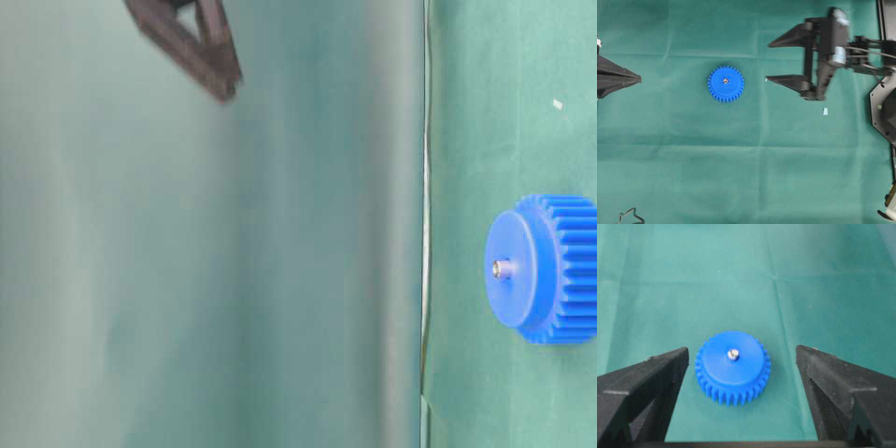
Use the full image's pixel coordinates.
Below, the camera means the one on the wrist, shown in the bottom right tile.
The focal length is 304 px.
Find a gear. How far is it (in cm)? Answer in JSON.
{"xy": [733, 373], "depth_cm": 34.6}
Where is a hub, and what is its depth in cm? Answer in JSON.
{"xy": [733, 354], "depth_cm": 35.4}
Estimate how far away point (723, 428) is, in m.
0.350
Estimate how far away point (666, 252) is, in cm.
49.6
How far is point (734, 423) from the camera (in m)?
0.353
